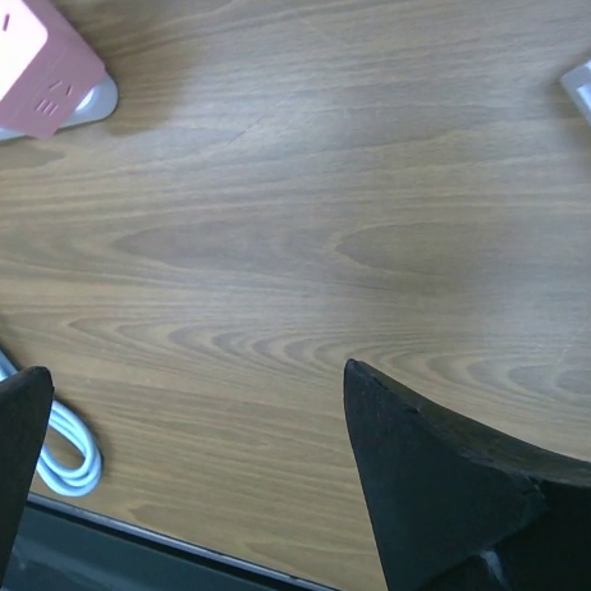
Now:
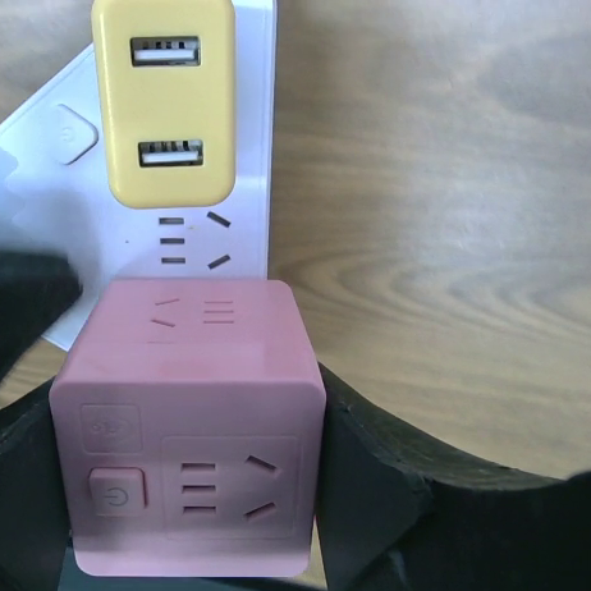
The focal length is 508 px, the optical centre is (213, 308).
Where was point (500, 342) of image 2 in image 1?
hidden
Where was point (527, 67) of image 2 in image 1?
[364, 242]
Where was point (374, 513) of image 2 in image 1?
on the gripper
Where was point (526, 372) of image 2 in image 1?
hidden
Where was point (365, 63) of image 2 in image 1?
[286, 238]
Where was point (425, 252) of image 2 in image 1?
[330, 336]
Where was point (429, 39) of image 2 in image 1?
[315, 228]
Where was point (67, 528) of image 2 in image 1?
on the gripper
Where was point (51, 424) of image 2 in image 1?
on the gripper
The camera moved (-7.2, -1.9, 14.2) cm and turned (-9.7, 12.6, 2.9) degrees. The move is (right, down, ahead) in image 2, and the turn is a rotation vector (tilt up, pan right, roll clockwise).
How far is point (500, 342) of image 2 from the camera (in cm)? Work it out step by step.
Match in image 1: hidden, so can't triangulate
Depth by eye: about 18.5 cm
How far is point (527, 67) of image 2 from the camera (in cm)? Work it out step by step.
Match in image 1: (364, 242)
Lens distortion: small
Without the rotation = (364, 242) rotated by (9.7, -12.6, -2.9) degrees = (246, 151)
Parallax in x = 246 - 527 = -281 px
Pixels from centre = 246 - 213 = 33 px
Depth = (focal length * move right - pixels from centre * move ahead) / parallax = (508 * (-7.2) - 33 * 14.2) / (-281) = (-3657.6 - 468.6) / (-281) = -4126.2 / (-281) = 14.7 cm
